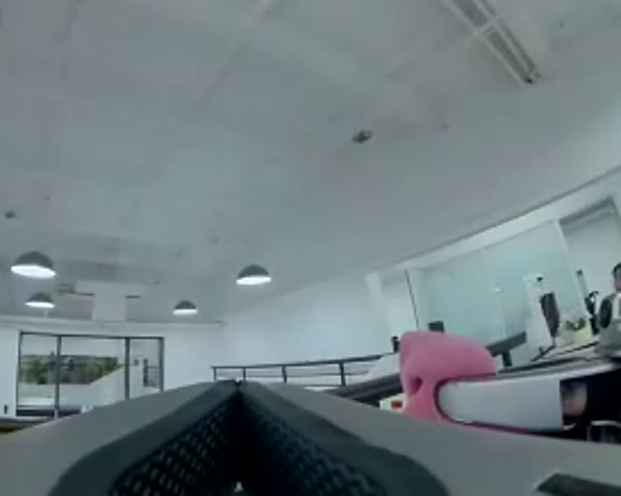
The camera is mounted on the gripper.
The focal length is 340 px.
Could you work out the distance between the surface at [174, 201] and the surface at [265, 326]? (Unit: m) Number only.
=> 2.95
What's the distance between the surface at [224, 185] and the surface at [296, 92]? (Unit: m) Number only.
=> 1.77
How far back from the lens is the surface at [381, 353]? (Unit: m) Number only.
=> 5.09
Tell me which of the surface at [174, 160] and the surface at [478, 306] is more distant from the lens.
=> surface at [478, 306]
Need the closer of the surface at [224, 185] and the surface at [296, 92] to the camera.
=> surface at [296, 92]
